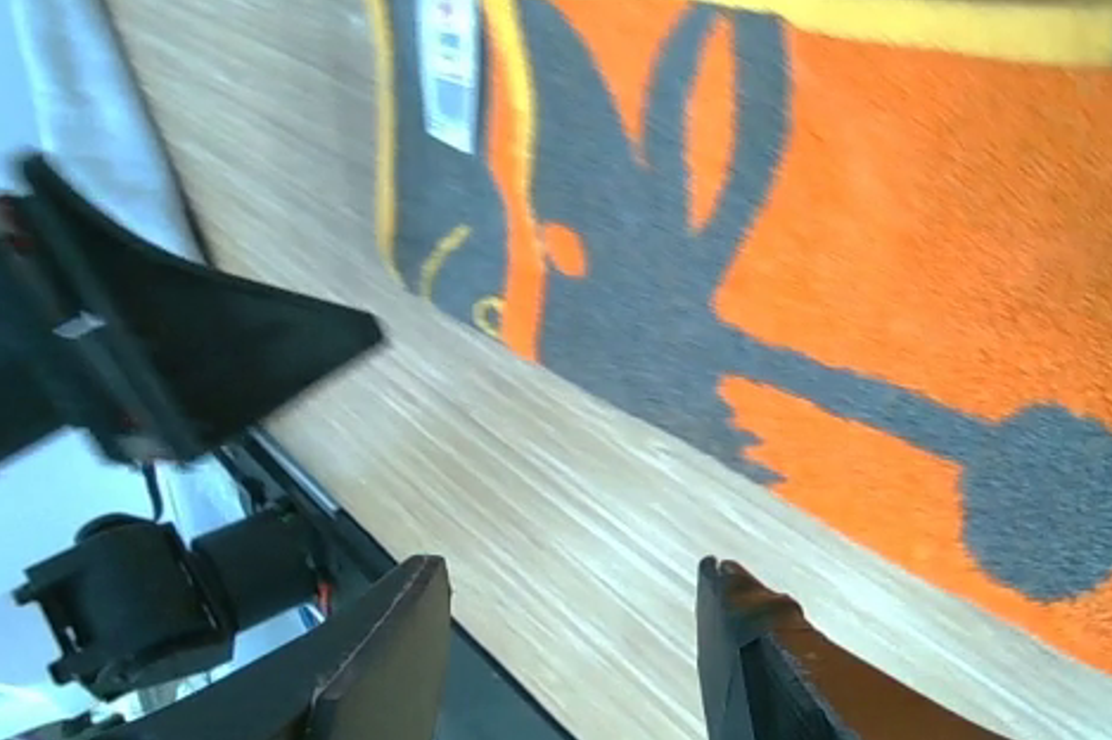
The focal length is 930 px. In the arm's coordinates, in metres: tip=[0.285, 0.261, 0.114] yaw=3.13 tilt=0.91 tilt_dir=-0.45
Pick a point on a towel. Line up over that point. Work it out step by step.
Towel: at (980, 288)
Where the gripper would land: (933, 381)
Error right in the picture ≈ 0.006 m
Error up in the picture ≈ 0.024 m
Picture right, in the arm's axes = (cos(yaw), sin(yaw)) = (cos(3.13), sin(3.13)) = (-1.000, 0.012)
Picture up, in the arm's axes = (-sin(yaw), cos(yaw)) = (-0.012, -1.000)
Move = error right × picture right + error up × picture up = 0.006 × (-1.000, 0.012) + 0.024 × (-0.012, -1.000) = (-0.006, -0.024) m
Goal = tip + move = (0.285, 0.261) + (-0.006, -0.024) = (0.279, 0.237) m
Length of the move = √((-0.006)² + (-0.024)²) = 0.025 m
Lined up before the move (within 0.02 m)? 0.025 ≥ 0.02, so no
